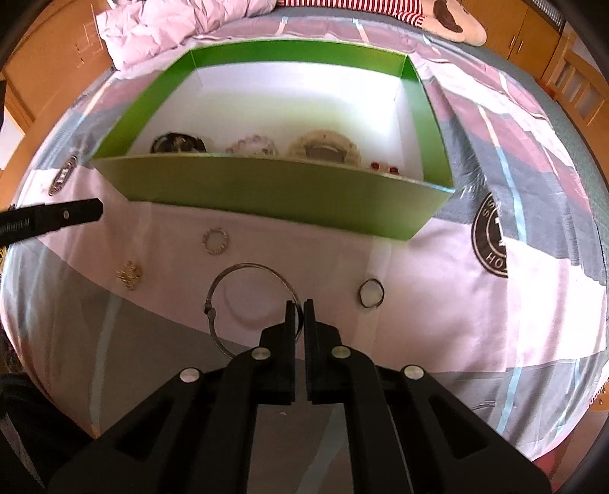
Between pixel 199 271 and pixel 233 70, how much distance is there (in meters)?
0.260

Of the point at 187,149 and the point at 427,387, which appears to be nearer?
the point at 427,387

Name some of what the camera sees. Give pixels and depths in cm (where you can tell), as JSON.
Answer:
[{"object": "dark ring", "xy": [371, 293]}, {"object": "beige watch", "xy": [324, 148], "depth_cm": 17.0}, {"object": "bedsheet", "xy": [475, 323], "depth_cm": 14.4}, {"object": "pink bead bracelet", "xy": [252, 146]}, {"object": "thin silver bangle", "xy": [247, 300]}, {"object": "dark bracelet", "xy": [176, 143]}]

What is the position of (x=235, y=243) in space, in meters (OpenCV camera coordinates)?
(-0.050, -0.004, 0.177)

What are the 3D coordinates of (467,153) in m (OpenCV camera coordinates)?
(0.183, -0.104, 0.193)

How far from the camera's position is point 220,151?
8.36 inches

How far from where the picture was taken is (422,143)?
156 mm

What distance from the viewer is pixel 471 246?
17.0 centimetres

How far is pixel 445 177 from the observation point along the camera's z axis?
0.117 m

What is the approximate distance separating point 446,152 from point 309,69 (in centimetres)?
20.7

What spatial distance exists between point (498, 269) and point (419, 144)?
4.90 inches

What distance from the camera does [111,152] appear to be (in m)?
0.152

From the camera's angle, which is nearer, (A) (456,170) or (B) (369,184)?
(B) (369,184)

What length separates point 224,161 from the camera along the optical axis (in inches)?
4.81

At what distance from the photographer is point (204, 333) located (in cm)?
15.3

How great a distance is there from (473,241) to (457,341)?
0.299ft

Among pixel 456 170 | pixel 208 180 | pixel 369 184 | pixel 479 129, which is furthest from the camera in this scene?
pixel 479 129

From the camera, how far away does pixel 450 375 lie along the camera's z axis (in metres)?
0.134
